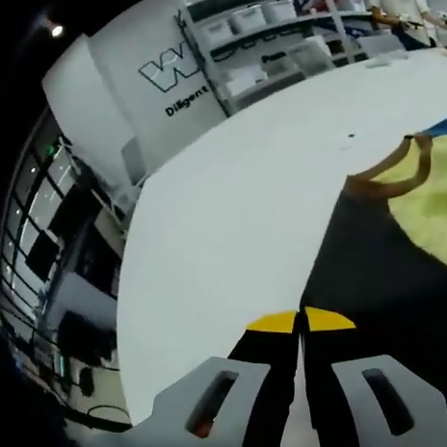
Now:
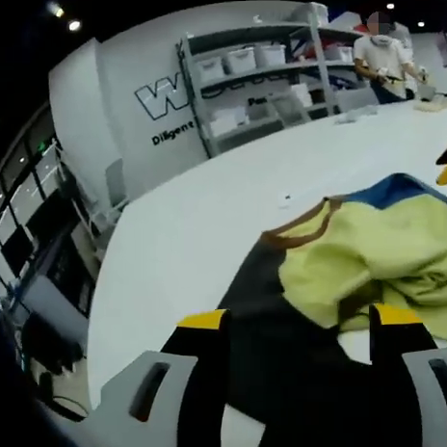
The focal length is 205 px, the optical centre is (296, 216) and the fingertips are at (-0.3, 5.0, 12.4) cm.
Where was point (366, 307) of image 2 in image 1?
out of view
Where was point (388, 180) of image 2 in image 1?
out of view
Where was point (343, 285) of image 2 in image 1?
out of view
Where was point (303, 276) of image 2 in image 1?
[436, 231]
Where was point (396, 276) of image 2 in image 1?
out of view
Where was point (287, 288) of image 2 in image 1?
[428, 249]
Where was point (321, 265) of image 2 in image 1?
out of view
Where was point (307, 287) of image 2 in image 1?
out of view
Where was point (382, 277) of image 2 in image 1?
out of view
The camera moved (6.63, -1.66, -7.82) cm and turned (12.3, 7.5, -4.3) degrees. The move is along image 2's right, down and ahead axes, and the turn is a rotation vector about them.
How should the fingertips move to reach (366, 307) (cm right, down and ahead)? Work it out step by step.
In image 1: out of view, so can't triangulate
Estimated depth: about 16.9 cm
Right of the camera: about 6.5 cm
Down from the camera: about 8.4 cm
Offset = (right, down, depth) - fingertips = (6.5, 8.4, 16.9) - (-0.3, 5.0, 12.4) = (6.8, 3.4, 4.5) cm
Between the fingers? no
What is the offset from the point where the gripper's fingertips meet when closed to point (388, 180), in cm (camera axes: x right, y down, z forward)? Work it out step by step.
In image 1: out of view, so can't triangulate
Estimated depth: about 31.3 cm
Right of the camera: about 15.4 cm
Down from the camera: about -5.9 cm
Offset = (right, down, depth) - fingertips = (15.4, -5.9, 31.3) - (-0.3, 5.0, 12.4) = (15.7, -10.9, 18.9) cm
Between the fingers? no
